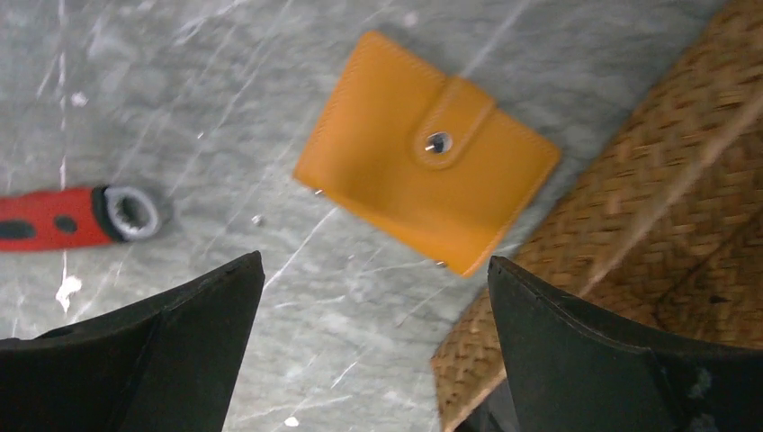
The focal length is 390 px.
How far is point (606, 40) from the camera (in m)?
0.17
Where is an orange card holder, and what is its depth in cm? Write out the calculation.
Pixel: (419, 157)
Edge pixels: (329, 99), (520, 211)
Size in the image = √((520 - 329)² + (211 - 99)²) = 221 px
True size ≈ 10.3 cm
Distance from the camera = focal length × true size / size in the image = 390 × 10.3 / 221 = 18.2 cm
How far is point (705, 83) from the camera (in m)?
0.14
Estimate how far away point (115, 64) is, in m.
0.19
